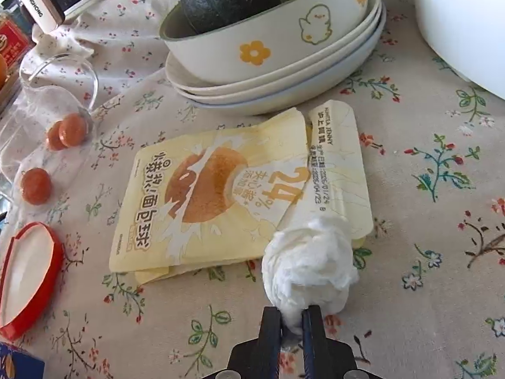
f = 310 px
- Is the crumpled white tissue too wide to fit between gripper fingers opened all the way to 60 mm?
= no
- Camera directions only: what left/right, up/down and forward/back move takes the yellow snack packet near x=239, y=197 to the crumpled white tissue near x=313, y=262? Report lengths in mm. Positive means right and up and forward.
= (35, -29, -45)
